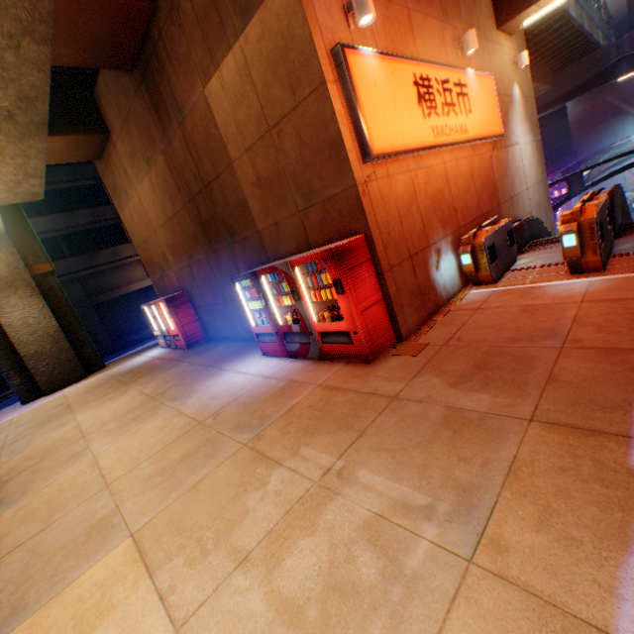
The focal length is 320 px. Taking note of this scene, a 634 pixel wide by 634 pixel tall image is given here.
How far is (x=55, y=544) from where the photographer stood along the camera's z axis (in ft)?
12.1

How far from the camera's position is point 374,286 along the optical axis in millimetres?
5512

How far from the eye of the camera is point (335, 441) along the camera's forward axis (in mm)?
3713

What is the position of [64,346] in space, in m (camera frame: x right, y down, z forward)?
(-10.33, 1.20, 12.98)

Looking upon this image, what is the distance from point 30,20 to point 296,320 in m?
6.37

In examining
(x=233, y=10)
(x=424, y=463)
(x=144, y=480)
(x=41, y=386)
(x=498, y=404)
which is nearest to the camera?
(x=424, y=463)

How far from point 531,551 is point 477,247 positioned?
595 cm

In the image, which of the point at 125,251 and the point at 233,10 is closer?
the point at 233,10

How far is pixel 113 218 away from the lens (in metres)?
24.1

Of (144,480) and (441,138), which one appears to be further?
(441,138)

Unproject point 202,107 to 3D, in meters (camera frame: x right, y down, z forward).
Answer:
(-2.48, -4.54, 6.86)

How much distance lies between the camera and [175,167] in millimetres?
8664

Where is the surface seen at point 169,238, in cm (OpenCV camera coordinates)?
(-503, -269, 1084)

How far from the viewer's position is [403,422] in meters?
3.61

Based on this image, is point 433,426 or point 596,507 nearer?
point 596,507

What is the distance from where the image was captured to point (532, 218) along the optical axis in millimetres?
9641

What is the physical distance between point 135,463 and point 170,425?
934mm

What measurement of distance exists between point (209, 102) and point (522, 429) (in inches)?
309

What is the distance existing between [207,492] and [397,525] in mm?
2244

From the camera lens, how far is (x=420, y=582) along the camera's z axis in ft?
6.72

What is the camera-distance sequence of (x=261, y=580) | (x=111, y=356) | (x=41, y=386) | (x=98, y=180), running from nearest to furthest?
(x=261, y=580)
(x=41, y=386)
(x=111, y=356)
(x=98, y=180)

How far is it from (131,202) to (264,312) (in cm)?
827

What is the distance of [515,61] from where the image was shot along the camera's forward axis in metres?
10.5
